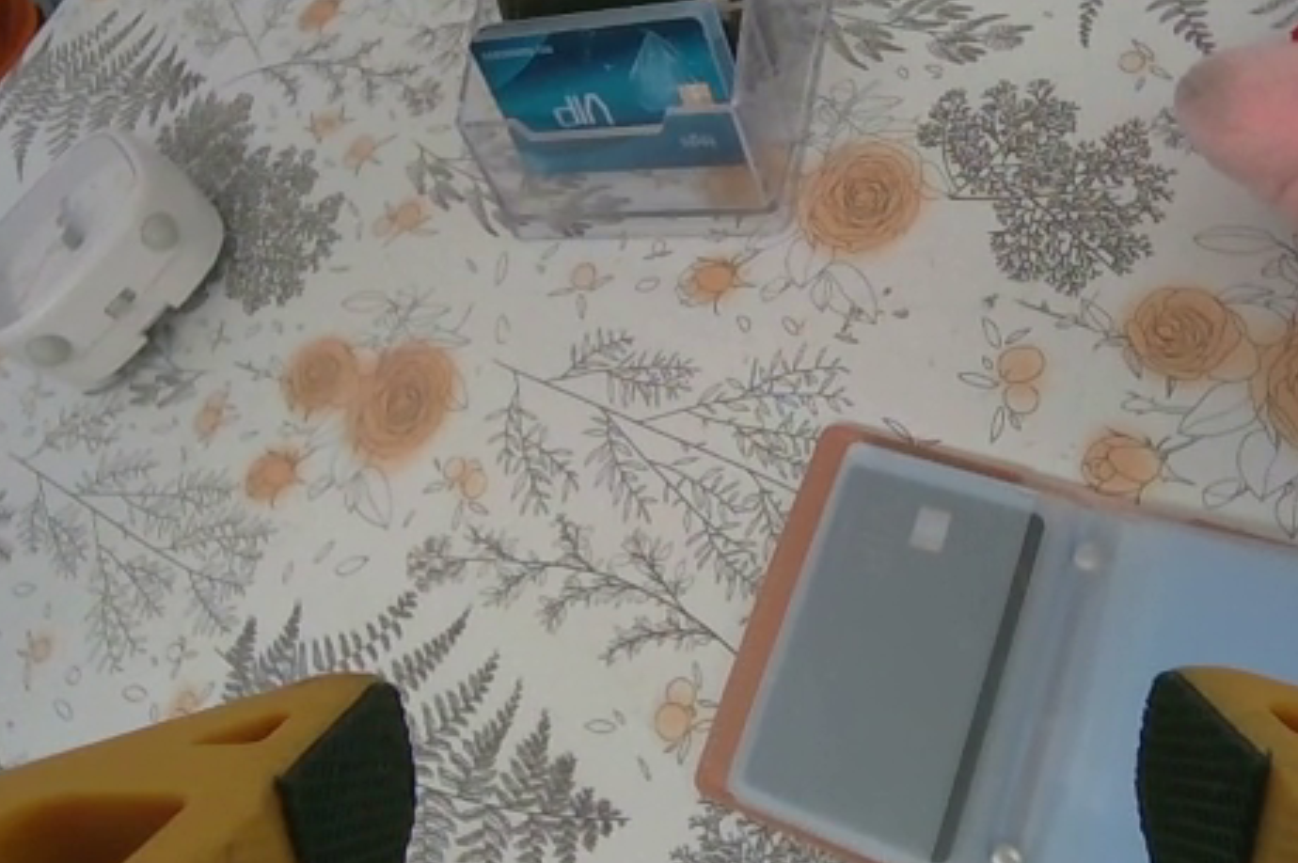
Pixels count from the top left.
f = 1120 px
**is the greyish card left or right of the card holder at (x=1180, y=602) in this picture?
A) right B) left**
B

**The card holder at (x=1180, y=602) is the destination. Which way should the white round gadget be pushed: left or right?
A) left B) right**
B

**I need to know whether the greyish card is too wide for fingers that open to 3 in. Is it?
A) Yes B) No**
B

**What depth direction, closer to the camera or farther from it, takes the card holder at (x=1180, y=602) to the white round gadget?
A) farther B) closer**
A

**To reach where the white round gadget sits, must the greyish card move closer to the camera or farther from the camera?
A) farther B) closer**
A

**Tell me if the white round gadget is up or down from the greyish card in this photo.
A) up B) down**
A

